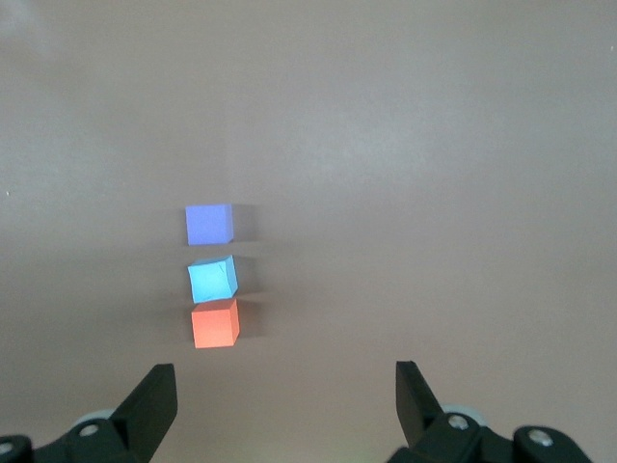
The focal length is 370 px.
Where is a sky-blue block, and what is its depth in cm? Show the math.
Position in the image: (213, 275)
Opposite edges: (191, 282), (236, 276)
Span in the image = √((236 − 191)² + (282 − 276)²) = 45 px
Real span ≈ 7.1 cm
Distance from the camera = focal length × real span / span in the image = 370 × 7.1 / 45 = 58.4 cm
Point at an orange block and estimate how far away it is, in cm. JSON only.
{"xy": [215, 317], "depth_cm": 59.3}
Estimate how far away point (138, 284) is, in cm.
64.7
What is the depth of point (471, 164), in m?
0.626
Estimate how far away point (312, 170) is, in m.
0.625
